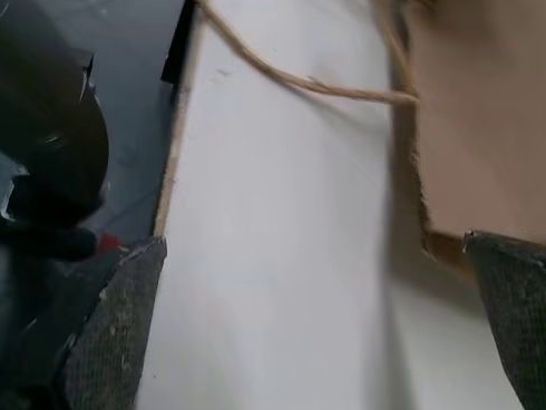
(1) Range to the spot at (220, 339), in millimetres? Just the number.
Solution: 110
(2) Checking: how far is the spot at (266, 70) from my camera right now, in millimetres? Just the number.
Solution: 160
(3) Which one is less deep in the scene, the spot at (201, 207) or the spot at (457, 30)?
Solution: spot at (201, 207)
(4) Is it the spot at (464, 30) or the spot at (263, 348) that's closer to the camera?
Solution: spot at (263, 348)
(5) is the camera less than 90 mm away from the spot at (243, 135)
Solution: Nope.
